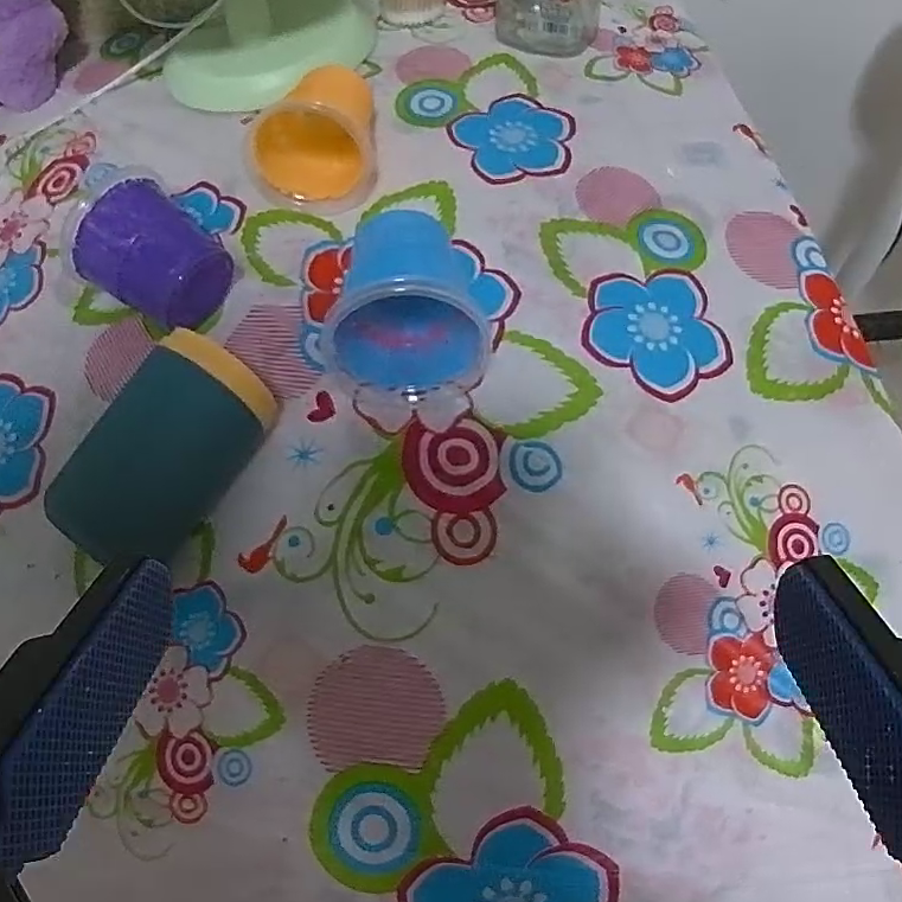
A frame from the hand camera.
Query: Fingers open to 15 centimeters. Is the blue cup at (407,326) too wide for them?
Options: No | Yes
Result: No
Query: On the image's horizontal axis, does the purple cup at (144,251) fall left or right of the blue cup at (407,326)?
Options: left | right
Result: left
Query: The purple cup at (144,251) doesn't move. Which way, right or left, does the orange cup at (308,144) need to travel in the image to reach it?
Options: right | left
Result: left
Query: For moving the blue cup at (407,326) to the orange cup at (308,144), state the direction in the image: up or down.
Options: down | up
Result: up
